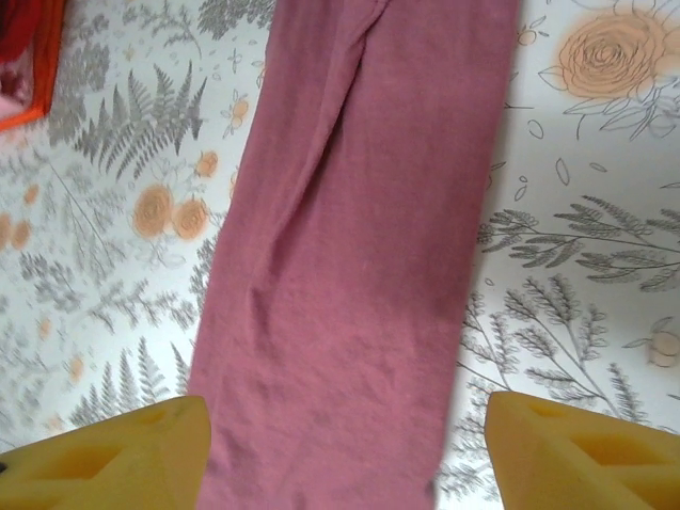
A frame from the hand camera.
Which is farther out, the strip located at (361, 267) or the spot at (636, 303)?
the strip located at (361, 267)
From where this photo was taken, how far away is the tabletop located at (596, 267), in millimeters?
about 171 mm
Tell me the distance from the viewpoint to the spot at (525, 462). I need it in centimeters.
about 7.6 cm
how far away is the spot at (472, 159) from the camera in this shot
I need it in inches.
about 7.6 in
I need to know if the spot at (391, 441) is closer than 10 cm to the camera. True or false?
false
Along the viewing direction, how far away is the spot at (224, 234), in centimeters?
about 25.3 cm
